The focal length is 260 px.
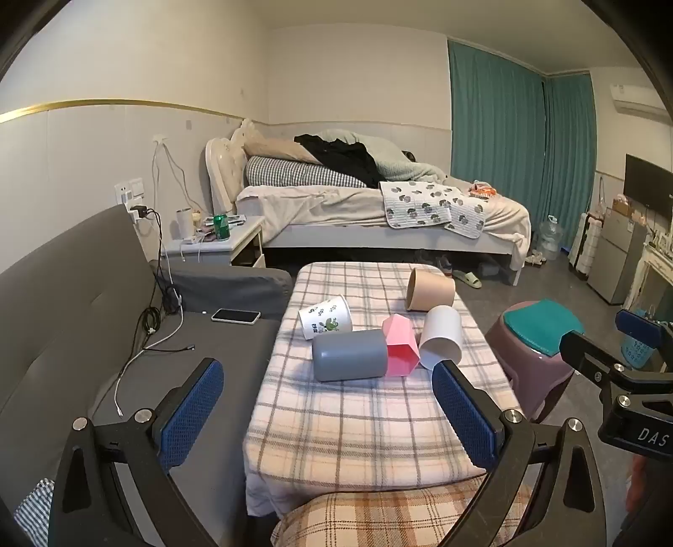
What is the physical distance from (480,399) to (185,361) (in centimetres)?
74.4

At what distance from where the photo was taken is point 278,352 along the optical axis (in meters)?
0.415

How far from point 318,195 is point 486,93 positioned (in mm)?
2704

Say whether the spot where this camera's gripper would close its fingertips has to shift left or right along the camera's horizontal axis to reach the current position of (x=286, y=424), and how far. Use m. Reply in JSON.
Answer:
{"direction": "left", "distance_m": 0.051}

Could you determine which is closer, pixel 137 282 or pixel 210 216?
pixel 137 282

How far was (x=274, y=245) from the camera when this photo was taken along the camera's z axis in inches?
60.41

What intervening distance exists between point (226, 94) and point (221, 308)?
1.573 metres

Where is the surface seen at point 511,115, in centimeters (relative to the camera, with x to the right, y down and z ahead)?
(228.2, -214.8, 202.9)

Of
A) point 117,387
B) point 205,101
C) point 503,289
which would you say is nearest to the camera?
point 117,387

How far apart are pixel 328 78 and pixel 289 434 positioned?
3031 millimetres

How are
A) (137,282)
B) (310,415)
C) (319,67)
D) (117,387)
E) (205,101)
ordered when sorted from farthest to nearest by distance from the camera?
(319,67)
(205,101)
(137,282)
(117,387)
(310,415)

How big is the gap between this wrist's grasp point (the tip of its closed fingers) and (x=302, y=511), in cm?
19.9

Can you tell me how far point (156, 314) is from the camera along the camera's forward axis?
0.762 m

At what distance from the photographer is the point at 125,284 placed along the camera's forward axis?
0.639m

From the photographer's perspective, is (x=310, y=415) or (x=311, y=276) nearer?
(x=310, y=415)

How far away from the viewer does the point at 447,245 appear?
57.23 inches

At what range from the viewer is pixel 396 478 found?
0.224 metres

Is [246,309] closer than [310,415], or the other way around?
[310,415]

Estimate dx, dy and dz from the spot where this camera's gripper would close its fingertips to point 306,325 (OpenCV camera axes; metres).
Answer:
(-0.032, 0.024, 0.286)

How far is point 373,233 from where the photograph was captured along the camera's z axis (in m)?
1.450

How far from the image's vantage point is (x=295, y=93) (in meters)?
2.199

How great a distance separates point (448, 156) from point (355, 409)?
3.022 m

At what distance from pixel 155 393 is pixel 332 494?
22.09 inches

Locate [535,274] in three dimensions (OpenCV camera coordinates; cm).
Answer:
(182.1, -12.2, 172.0)

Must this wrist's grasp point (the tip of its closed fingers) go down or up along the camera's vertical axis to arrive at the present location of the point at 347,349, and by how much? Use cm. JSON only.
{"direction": "down", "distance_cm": 4.6}

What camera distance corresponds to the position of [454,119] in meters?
2.215

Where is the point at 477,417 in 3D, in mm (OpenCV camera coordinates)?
(49, 42, 67)
